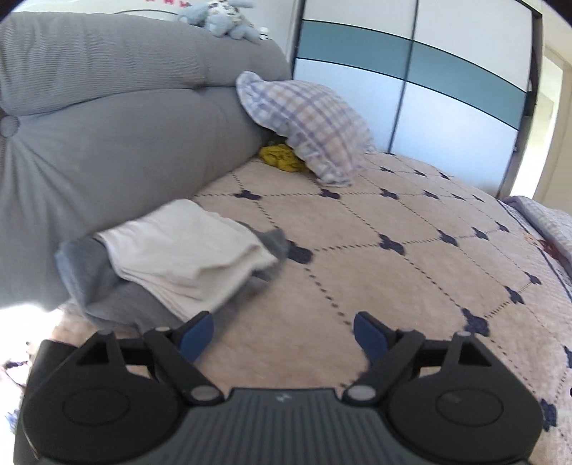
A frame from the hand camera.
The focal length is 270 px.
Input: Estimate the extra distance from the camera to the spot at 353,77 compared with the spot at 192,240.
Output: ~1.135 m
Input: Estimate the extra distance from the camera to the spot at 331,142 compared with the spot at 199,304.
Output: ~0.429 m
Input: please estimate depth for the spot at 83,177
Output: ~0.266 m
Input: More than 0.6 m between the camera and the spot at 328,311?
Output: no
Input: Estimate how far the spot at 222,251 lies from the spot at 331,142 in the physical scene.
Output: ~0.531 m
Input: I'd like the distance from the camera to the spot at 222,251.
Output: ~0.304 m
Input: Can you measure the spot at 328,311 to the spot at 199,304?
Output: ~0.161 m
